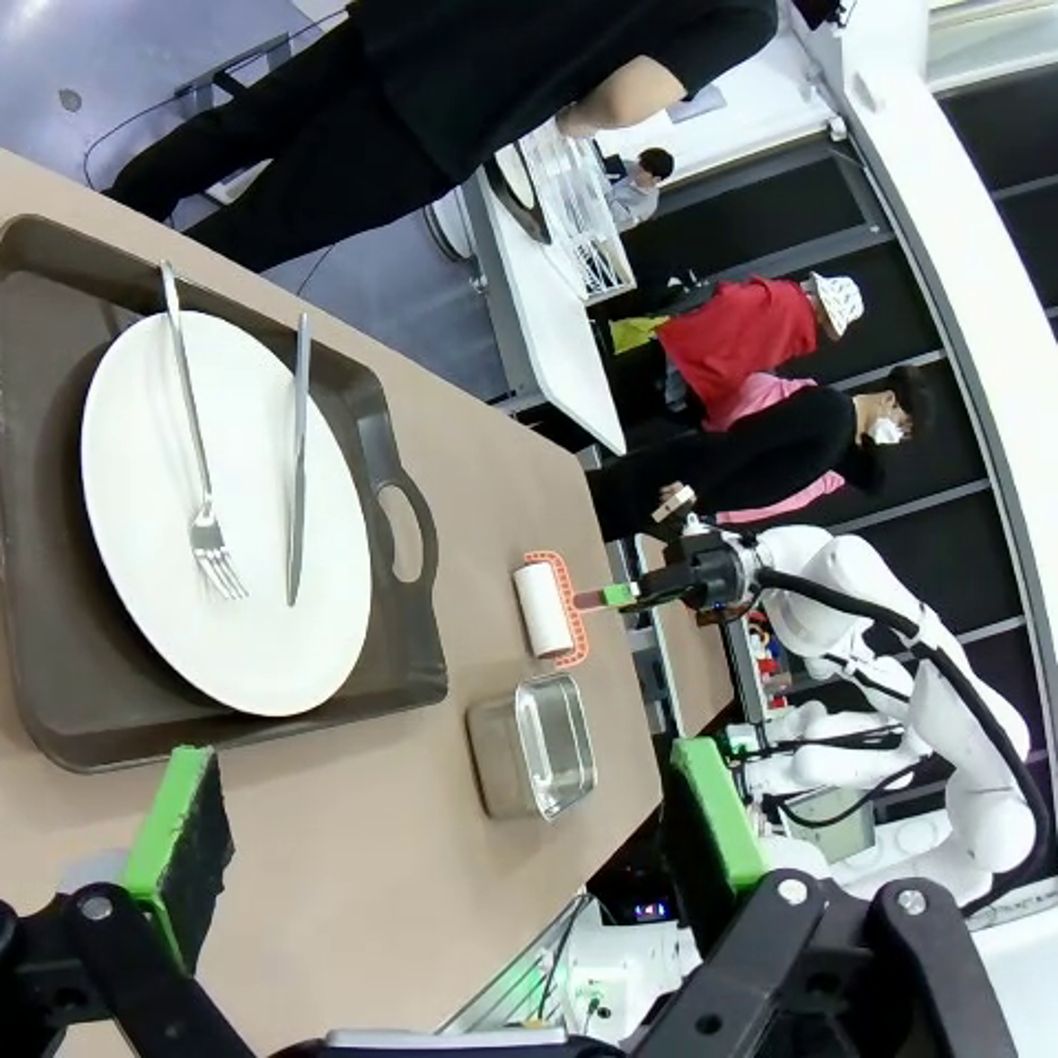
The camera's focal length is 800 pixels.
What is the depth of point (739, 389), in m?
2.67
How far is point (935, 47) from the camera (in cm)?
326.6
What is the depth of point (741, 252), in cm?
419.6
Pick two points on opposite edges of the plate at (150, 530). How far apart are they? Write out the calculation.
Real size ≈ 25.1 cm
Opposite edges: (132, 328), (320, 704)
Size in the image = √((320 − 132)² + (704 − 328)²) = 420 px
